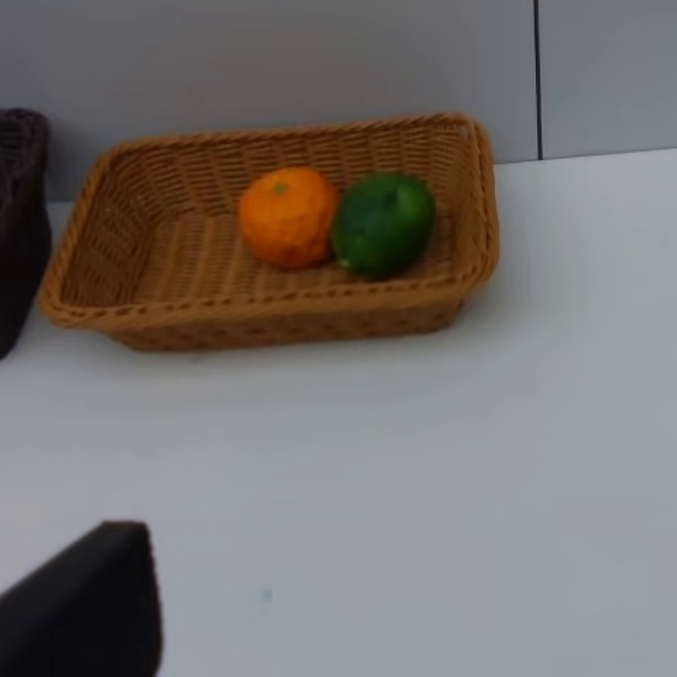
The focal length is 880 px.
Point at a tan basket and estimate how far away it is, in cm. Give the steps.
Position in the image: (270, 321)
Endpoints: (54, 255), (497, 218)
Apparent size = √((497 − 54)² + (255 − 218)²) = 445 px
Real size ≈ 29.5 cm
Depth = focal length × real size ÷ apparent size = 880 × 29.5 ÷ 445 = 58.3 cm
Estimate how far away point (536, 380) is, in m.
0.568
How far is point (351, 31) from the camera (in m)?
0.638
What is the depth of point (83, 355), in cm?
61.9
